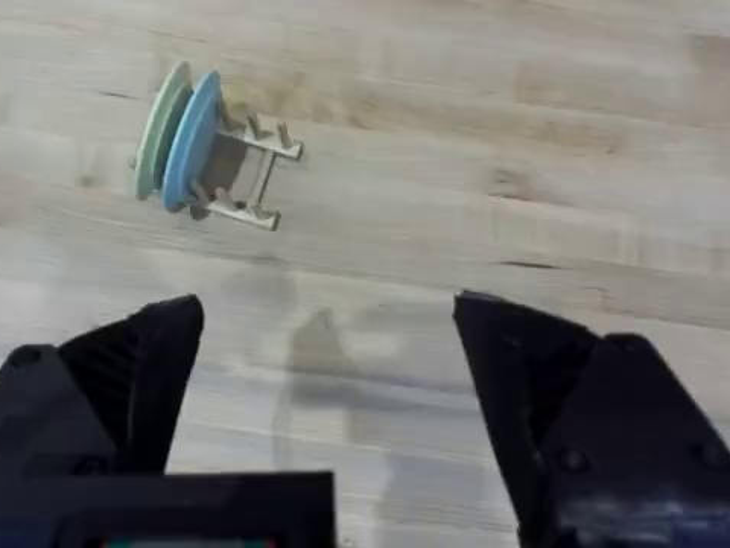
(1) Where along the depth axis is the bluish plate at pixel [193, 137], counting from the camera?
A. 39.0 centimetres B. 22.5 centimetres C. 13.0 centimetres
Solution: A. 39.0 centimetres
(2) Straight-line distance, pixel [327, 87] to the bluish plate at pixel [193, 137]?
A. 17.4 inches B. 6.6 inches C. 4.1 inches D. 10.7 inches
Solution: B. 6.6 inches
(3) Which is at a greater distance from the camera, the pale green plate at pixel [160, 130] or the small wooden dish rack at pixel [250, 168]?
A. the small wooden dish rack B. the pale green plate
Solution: A. the small wooden dish rack
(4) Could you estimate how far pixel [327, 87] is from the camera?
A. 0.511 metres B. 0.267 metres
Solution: A. 0.511 metres
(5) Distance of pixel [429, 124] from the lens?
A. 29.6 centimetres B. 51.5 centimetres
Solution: B. 51.5 centimetres
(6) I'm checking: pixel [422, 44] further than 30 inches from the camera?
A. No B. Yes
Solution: A. No
